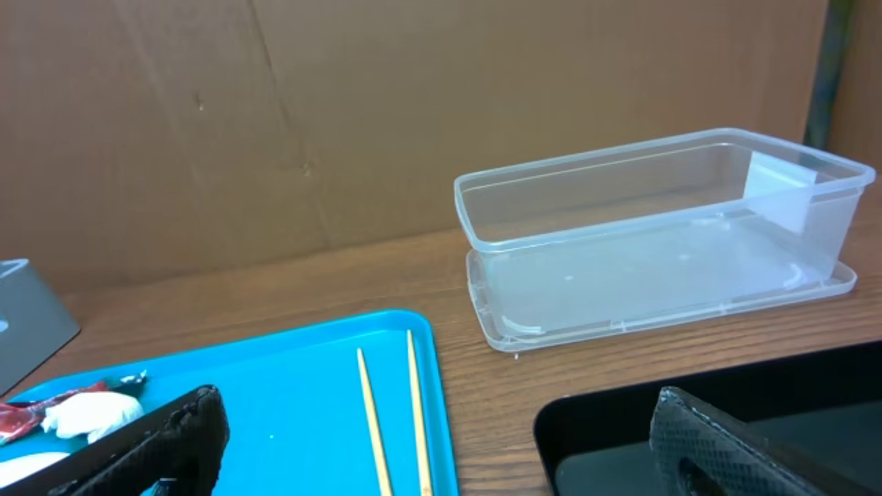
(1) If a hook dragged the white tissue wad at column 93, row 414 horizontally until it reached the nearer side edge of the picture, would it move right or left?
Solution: Left.
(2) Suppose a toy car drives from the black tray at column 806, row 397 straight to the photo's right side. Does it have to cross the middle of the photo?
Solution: No.
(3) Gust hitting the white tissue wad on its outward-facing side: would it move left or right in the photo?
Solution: Right.
